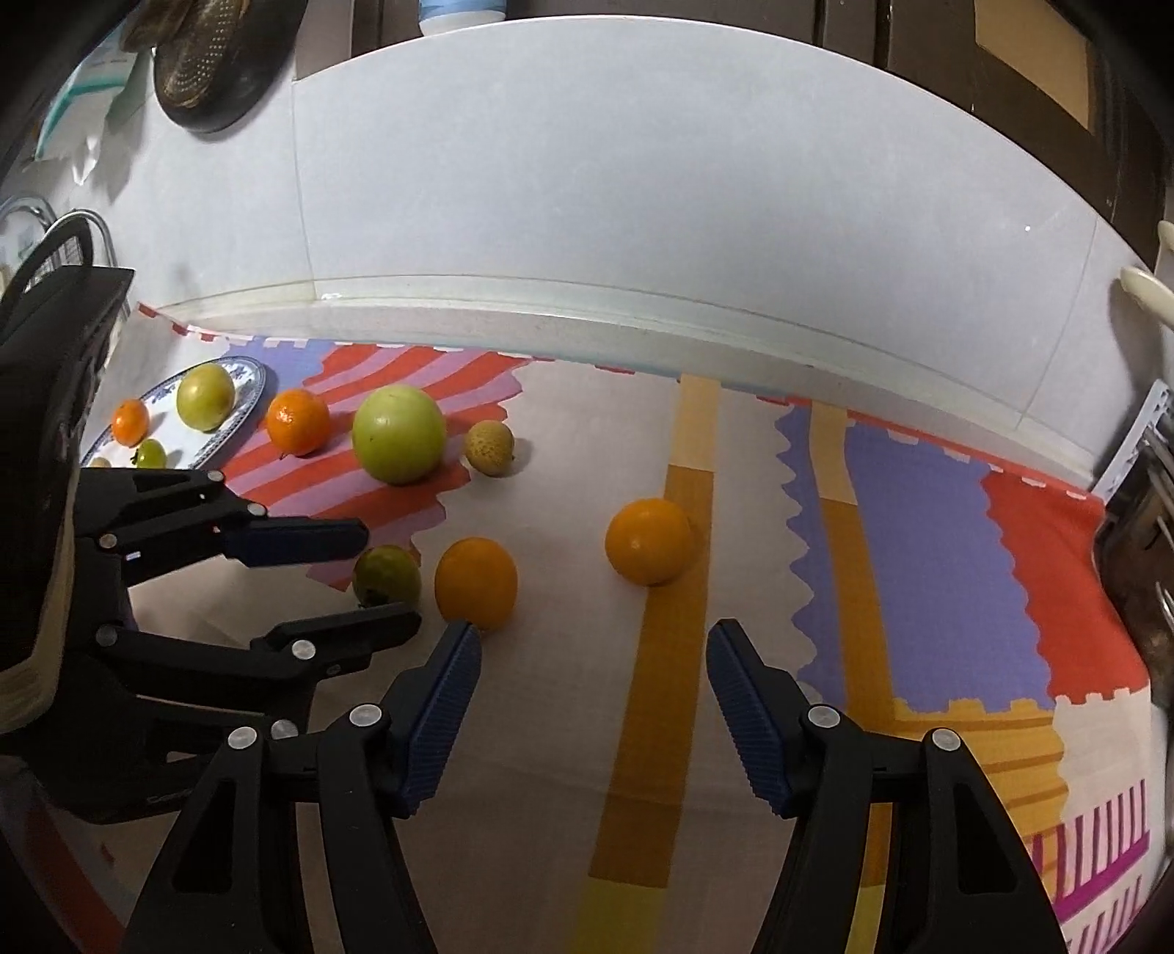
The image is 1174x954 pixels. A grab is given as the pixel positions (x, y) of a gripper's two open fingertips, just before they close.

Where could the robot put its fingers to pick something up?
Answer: [[580, 540], [712, 571]]

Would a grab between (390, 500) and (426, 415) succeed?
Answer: Yes

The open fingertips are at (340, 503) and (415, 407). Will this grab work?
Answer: Yes

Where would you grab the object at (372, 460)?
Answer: [[339, 437], [478, 460]]

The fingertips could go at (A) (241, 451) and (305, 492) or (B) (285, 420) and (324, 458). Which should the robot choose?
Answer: B

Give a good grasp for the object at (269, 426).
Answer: [[267, 443], [341, 431]]

